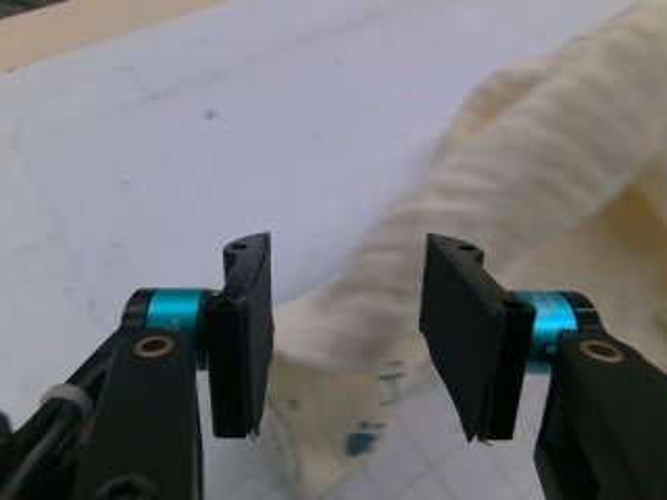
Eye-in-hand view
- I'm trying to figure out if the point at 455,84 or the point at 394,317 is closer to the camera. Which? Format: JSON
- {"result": "point at 394,317"}
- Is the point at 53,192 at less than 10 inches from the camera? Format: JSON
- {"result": true}
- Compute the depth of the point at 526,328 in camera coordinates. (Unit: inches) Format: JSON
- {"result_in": 2.8}
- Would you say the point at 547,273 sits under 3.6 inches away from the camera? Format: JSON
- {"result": false}
